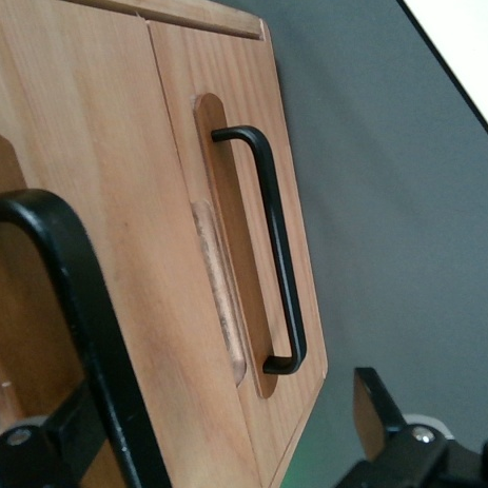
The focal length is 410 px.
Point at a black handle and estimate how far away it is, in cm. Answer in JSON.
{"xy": [55, 229], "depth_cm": 10.7}
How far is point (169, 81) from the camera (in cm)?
20.9
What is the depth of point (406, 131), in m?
0.317
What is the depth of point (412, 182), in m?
0.328
